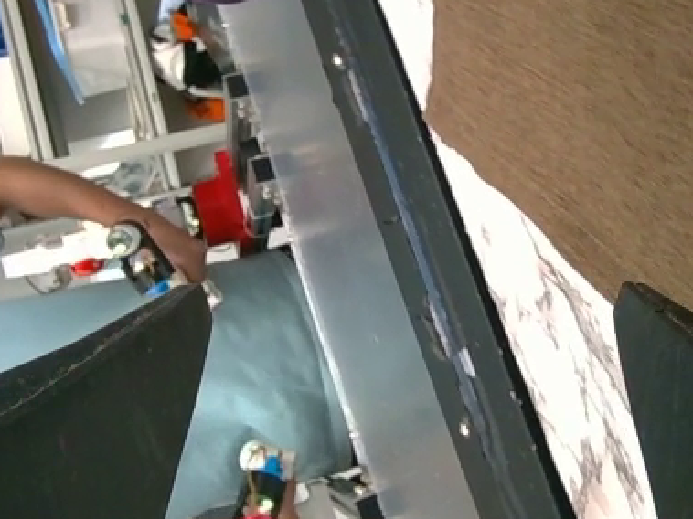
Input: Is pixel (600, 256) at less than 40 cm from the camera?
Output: Yes
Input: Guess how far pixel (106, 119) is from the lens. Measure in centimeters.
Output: ~240.9 cm
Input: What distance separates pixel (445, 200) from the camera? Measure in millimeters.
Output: ~362 mm
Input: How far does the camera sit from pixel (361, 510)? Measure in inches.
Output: ~32.2 in
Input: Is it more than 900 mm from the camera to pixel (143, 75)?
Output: Yes
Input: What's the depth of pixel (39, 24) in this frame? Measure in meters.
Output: ~2.340 m
